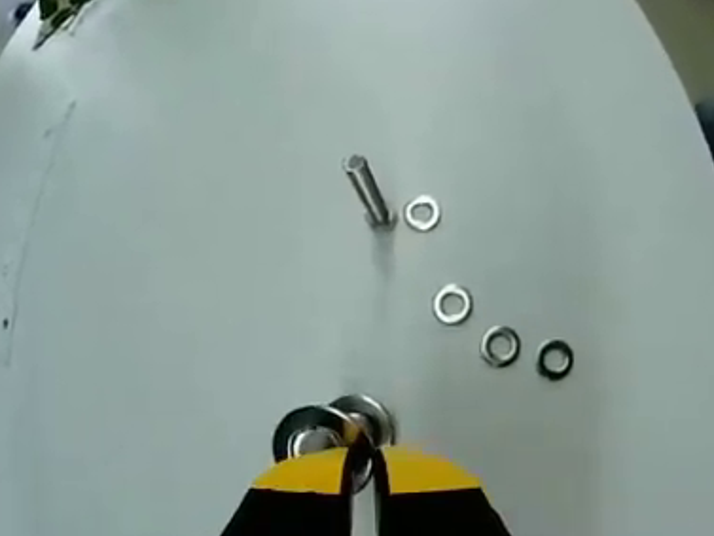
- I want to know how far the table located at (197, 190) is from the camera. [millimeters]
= 254
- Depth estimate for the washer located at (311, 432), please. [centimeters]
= 12.7
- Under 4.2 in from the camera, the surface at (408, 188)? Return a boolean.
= false
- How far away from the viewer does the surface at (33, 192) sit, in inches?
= 12.8
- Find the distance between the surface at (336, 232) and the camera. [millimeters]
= 220
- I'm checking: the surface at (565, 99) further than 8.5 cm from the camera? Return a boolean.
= true
